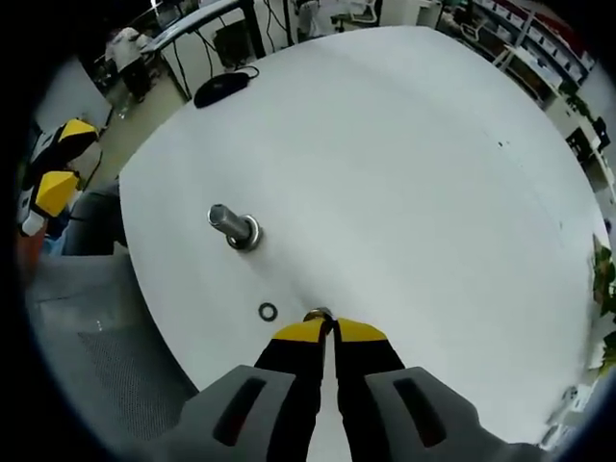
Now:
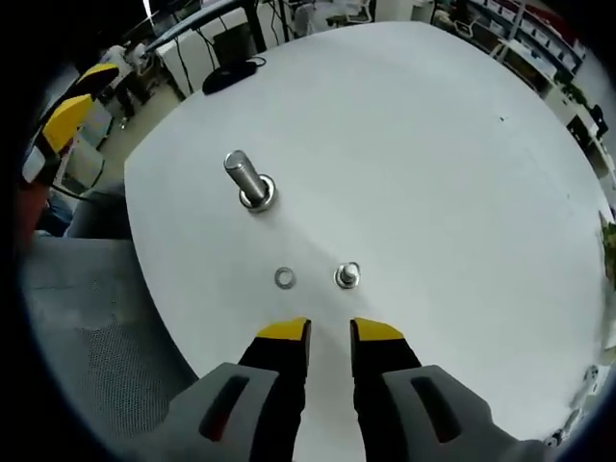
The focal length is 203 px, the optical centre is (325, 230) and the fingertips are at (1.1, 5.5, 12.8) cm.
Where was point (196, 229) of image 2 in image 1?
[188, 260]
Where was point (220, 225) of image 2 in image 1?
[210, 259]
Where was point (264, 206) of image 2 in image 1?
[250, 246]
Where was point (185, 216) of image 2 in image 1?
[177, 245]
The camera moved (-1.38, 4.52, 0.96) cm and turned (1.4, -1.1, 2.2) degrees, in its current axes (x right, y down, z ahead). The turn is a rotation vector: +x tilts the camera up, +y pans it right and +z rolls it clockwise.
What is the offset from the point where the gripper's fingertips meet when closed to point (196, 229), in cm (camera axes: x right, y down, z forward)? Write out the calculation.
In image 1: (188, 260)
Lens distortion: too large to triangulate
Estimated depth ≈ 19.0 cm
Right of the camera ≈ -14.0 cm
Down from the camera ≈ -0.1 cm
From the fingertips = (right, down, depth) − fingertips = (-14.0, -0.1, 19.0) − (1.1, 5.5, 12.8) = (-15.1, -5.6, 6.2) cm
Would the fingertips close on that exact spot? no
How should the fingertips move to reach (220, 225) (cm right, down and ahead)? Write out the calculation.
In image 1: (210, 259)
Lens distortion: too large to triangulate
Estimated depth ≈ 18.9 cm
Right of the camera ≈ -10.7 cm
Down from the camera ≈ -0.4 cm
From the fingertips = (right, down, depth) − fingertips = (-10.7, -0.4, 18.9) − (1.1, 5.5, 12.8) = (-11.8, -5.9, 6.1) cm
Would the fingertips close on that exact spot? no
